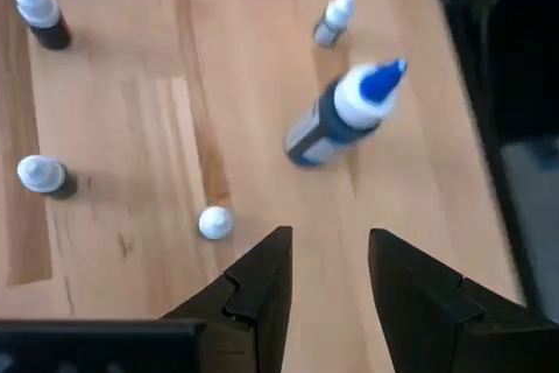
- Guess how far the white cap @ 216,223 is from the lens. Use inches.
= 7.9
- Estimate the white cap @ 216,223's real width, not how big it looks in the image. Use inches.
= 0.7
